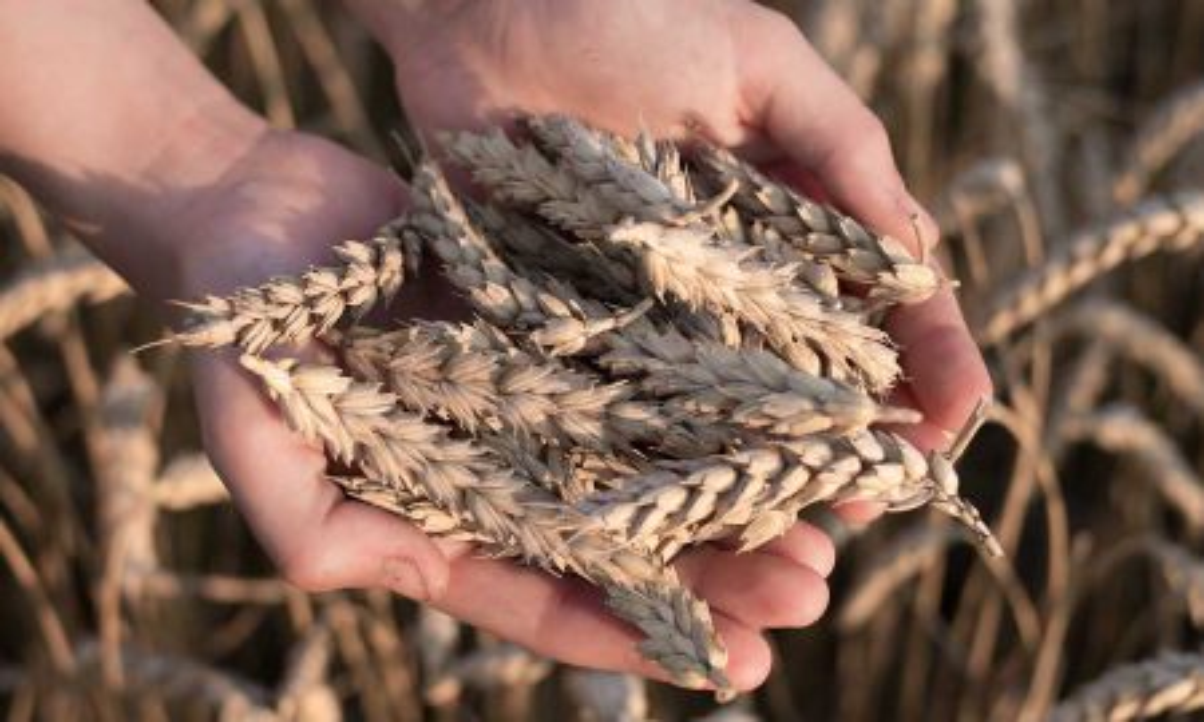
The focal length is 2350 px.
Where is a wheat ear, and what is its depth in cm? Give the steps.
Pixel: (493, 506)
Opposite edges: (247, 356), (723, 651)
Size in the image = √((723 - 247)² + (651 - 356)²) = 560 px
Physical size ≈ 12.5 cm
Depth = focal length × physical size / size in the image = 2350 × 12.5 / 560 = 52.5 cm
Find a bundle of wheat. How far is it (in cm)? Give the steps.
Pixel: (603, 367)
Opposite edges: (185, 327), (916, 415)
Size in the image = √((916 - 185)² + (415 - 327)²) = 736 px
Physical size ≈ 16.6 cm
Depth = focal length × physical size / size in the image = 2350 × 16.6 / 736 = 53.0 cm
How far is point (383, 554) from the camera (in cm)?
53.9
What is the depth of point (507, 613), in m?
0.560
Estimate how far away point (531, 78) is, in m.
0.626
